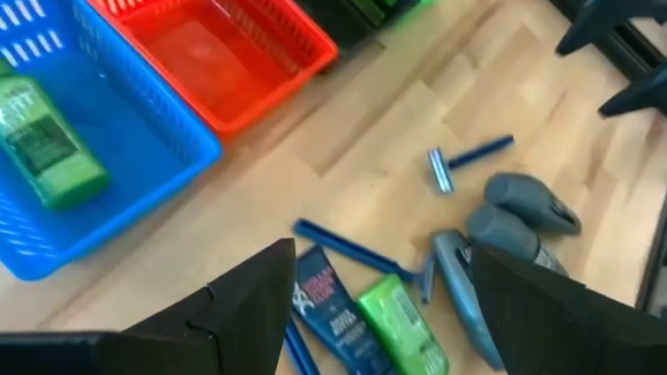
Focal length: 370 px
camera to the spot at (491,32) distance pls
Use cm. 43.1 centimeters.
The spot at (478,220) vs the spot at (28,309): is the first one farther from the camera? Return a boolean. True
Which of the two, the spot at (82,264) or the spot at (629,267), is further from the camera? The spot at (629,267).
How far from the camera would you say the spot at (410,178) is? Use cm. 32.8 centimeters.
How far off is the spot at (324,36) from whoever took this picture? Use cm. 27.1 centimeters.
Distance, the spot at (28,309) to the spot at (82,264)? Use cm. 3.3 centimeters.
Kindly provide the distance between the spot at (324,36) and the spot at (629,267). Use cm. 39.3 centimeters.
